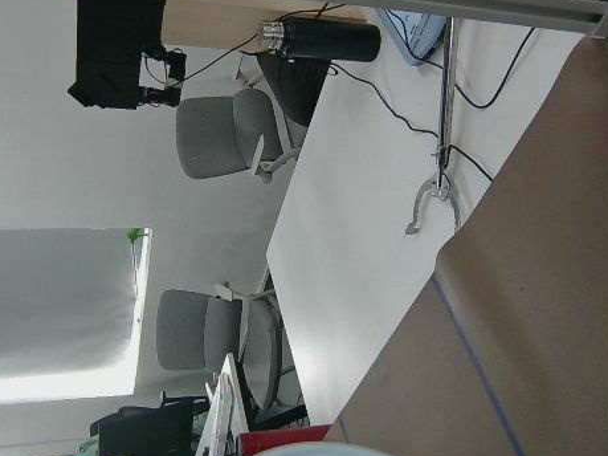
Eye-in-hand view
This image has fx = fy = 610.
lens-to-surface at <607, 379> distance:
0.561 m
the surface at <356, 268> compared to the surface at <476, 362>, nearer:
The surface at <476, 362>
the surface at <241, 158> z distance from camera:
2.494 m
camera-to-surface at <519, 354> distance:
0.664 m
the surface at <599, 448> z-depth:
0.570 m
